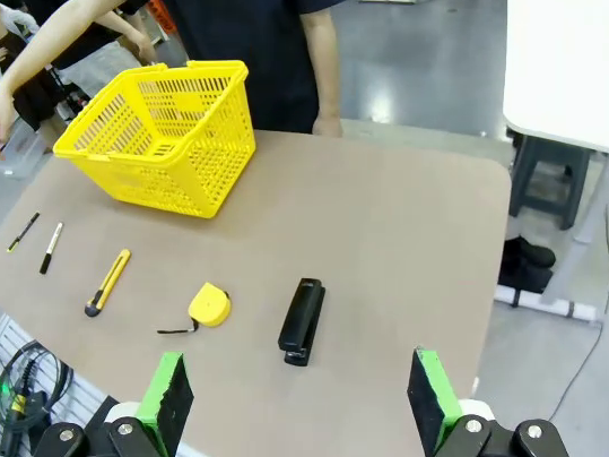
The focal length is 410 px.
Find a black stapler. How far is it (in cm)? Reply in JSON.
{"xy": [303, 315], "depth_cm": 53.2}
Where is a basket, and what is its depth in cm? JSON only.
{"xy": [165, 138], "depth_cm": 90.7}
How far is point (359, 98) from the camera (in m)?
2.307
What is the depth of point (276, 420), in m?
0.499
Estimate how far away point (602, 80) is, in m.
0.721
